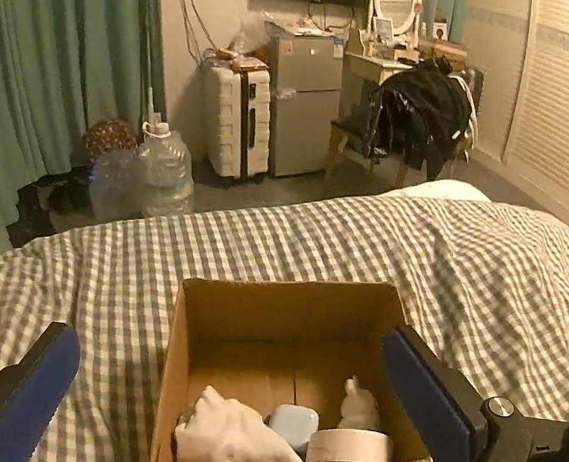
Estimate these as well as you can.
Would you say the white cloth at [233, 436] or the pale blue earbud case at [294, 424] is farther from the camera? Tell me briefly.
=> The farther one is the pale blue earbud case.
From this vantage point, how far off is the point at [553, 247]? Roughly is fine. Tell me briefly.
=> About 63cm from the camera.
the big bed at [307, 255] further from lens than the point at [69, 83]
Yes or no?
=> No.
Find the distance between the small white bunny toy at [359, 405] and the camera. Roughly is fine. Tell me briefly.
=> Close to 35cm.
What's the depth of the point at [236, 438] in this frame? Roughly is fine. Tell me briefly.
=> It's about 30cm away.
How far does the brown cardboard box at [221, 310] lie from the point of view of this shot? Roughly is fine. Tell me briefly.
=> About 38cm.
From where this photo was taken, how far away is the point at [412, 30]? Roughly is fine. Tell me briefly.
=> About 227cm from the camera.
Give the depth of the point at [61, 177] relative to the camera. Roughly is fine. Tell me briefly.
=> Estimated at 200cm.
